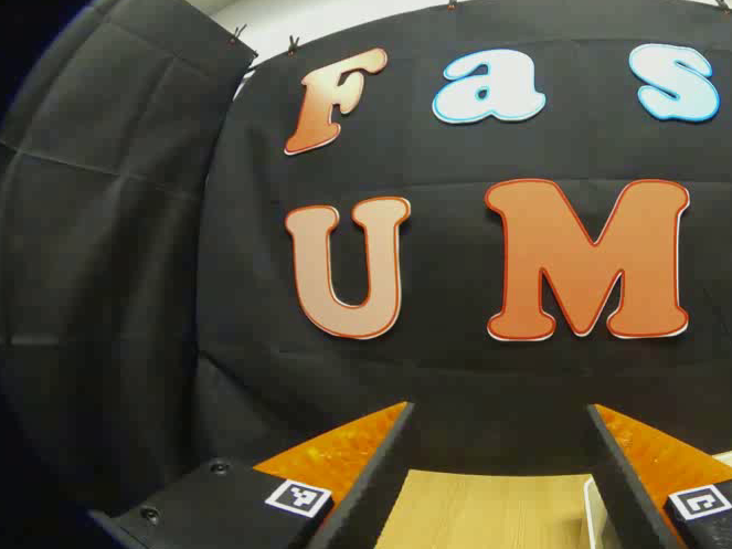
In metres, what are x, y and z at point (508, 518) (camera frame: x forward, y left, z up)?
(0.495, -0.215, -0.546)

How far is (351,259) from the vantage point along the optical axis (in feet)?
2.49

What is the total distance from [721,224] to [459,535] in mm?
837

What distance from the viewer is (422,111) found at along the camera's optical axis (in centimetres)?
68.6

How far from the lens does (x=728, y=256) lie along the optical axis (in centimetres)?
38.1

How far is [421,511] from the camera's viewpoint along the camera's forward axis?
580 mm

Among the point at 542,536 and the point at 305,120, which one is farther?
the point at 305,120

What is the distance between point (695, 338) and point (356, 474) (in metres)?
0.68

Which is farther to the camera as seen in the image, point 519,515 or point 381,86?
point 381,86

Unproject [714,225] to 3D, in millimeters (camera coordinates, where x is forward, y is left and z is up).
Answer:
(394, -606, 104)

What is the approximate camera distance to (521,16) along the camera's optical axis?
1.885ft

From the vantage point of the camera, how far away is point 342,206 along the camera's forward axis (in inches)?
30.33

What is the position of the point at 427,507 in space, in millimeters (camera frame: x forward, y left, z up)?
(594, -74, -556)

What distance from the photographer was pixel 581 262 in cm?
51.9

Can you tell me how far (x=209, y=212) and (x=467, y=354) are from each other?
2.861ft

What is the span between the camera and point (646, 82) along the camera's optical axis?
0.44 meters

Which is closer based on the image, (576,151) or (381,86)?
(576,151)

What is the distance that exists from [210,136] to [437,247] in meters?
0.90

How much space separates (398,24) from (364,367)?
0.98m

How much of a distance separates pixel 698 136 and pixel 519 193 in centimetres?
39.9

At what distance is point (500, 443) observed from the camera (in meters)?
0.64
